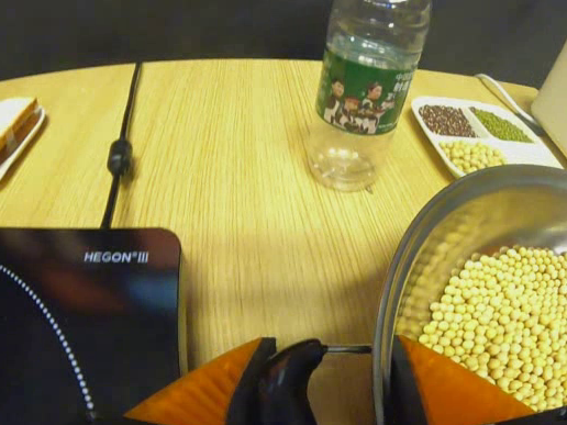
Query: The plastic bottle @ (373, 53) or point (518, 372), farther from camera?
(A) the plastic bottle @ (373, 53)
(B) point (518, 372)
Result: A
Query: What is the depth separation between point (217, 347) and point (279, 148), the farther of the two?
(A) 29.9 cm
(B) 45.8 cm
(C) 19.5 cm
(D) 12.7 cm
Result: D
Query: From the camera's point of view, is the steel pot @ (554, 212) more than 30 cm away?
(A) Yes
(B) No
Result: B
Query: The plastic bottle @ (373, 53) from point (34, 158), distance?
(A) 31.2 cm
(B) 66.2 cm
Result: A
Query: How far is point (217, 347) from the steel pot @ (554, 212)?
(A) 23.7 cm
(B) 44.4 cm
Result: A
